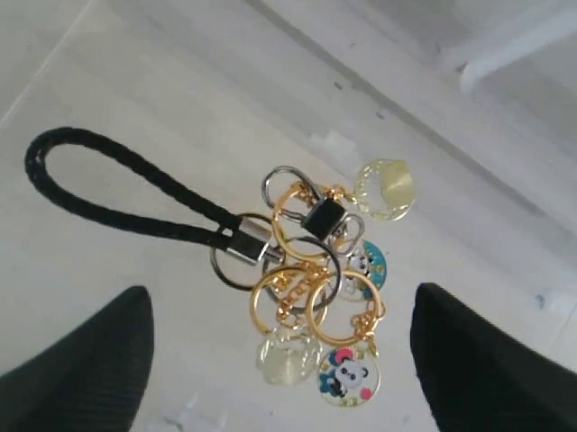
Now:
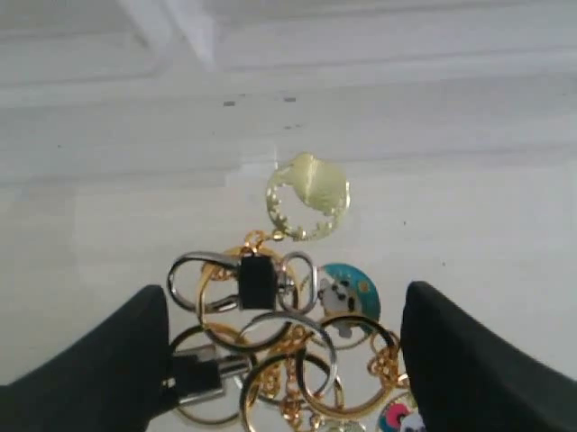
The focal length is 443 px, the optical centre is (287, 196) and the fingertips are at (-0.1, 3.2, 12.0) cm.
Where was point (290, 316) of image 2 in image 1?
[329, 252]
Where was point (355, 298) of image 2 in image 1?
[370, 273]
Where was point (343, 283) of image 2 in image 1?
[368, 258]
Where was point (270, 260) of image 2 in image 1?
[343, 210]
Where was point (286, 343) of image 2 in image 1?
[313, 266]
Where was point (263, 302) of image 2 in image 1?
[319, 232]
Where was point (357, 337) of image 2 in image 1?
[356, 297]
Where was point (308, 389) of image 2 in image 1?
[312, 300]
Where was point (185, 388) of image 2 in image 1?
[235, 243]
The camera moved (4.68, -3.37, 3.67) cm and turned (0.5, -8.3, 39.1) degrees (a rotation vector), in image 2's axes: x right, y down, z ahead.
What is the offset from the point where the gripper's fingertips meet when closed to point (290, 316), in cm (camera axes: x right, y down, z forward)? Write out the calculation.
Same point in image 1: (329, 252)
Lens distortion: small
Corrected for the turn = (329, 252) rotated by (-0.5, 8.3, -39.1) degrees = (419, 196)
Shift in x = 419 − 290 = 129 px
Pixels from centre = 419 − 287 = 132 px
Depth = (focal length × move right − pixels from centre × move ahead) / shift = (443 × 4.68 − 132 × 3.67) / 129 = (2073.24 − 484.44) / 129 = 1588.8 / 129 = 12.3 cm
Right of the camera = (x − centre x) × depth / focal length = (290 − 287) × 12.3 / 443 = 0.1 cm
Down from the camera = (y − centre y) × depth / focal length = (316 − 196) × 12.3 / 443 = 3.3 cm
From the fingertips = (right, down, depth) − fingertips = (0.1, 3.3, 12.3) − (-0.1, 3.2, 12.0) = (0.2, 0.1, 0.3) cm
Between the fingers? yes
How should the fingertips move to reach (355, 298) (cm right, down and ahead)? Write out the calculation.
Same point in image 1: (370, 273)
Lens distortion: small
Corrected for the turn = (370, 273) rotated by (-0.5, 8.3, -39.1) degrees = (467, 186)
Shift in x = 467 − 355 = 112 px
Pixels from centre = 467 − 287 = 180 px
Depth = (focal length × move right − pixels from centre × move ahead) / shift = (443 × 4.68 − 180 × 3.67) / 112 = (2073.24 − 660.6) / 112 = 1412.64 / 112 = 12.6 cm
Right of the camera = (x − centre x) × depth / focal length = (355 − 287) × 12.6 / 443 = 1.9 cm
Down from the camera = (y − centre y) × depth / focal length = (298 − 196) × 12.6 / 443 = 2.9 cm
From the fingertips = (right, down, depth) − fingertips = (1.9, 2.9, 12.6) − (-0.1, 3.2, 12.0) = (2.0, -0.3, 0.6) cm
Between the fingers? maybe
